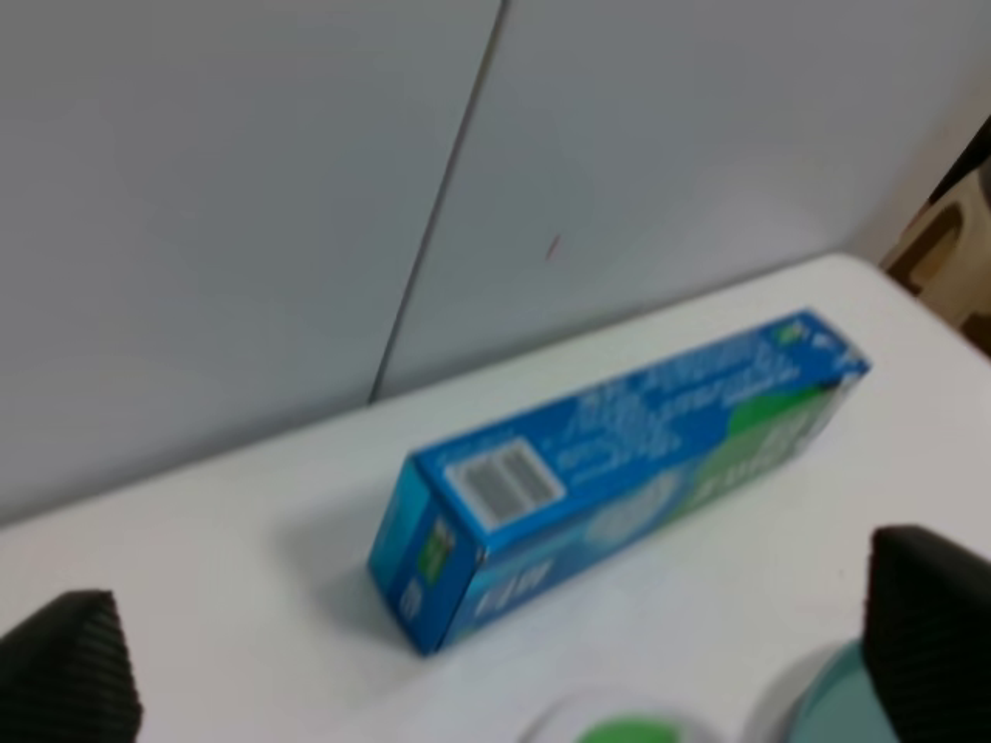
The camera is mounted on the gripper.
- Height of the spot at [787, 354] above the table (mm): 56
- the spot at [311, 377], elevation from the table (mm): 26
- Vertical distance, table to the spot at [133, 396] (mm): 40
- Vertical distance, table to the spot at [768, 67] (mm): 136
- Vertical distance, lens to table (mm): 263
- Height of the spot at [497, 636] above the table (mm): 0
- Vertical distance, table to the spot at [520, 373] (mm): 0
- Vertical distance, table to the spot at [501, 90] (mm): 136
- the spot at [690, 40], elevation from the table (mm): 150
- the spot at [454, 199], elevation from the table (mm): 97
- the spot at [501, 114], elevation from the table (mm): 128
